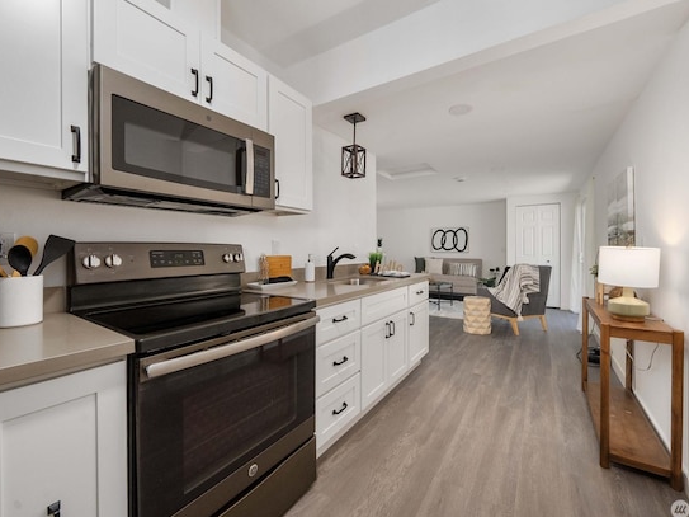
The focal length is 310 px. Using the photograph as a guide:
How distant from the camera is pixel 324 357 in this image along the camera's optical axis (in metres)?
1.68

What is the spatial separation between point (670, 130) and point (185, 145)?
257cm

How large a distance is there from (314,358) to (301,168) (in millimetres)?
1214

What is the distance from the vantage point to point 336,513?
139cm

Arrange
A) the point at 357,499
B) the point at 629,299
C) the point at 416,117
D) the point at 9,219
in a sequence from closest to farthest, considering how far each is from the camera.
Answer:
the point at 9,219
the point at 357,499
the point at 629,299
the point at 416,117

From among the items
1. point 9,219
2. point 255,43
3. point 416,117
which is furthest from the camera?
point 416,117

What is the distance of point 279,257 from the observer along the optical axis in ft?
7.25

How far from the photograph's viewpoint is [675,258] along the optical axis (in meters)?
1.62

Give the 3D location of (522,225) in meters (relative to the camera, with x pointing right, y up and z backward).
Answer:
(3.82, 0.70, -6.50)

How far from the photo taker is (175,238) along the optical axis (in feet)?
5.59

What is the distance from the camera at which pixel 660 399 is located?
5.83ft

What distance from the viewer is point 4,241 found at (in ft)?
3.90

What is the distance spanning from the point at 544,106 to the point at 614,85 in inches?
17.4

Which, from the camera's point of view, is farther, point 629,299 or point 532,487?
point 629,299

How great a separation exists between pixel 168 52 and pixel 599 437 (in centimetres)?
289

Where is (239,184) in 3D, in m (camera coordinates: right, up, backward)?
(-0.51, 0.36, -1.57)

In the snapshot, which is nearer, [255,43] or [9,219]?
[9,219]

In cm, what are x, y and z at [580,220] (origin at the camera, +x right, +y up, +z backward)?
(419, 67, -533)

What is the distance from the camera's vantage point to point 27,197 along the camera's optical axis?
49.4 inches

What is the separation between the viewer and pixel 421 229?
8711 millimetres

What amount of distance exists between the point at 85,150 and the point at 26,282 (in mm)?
477

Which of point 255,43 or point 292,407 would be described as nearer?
point 292,407

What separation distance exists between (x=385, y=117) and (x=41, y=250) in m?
2.47
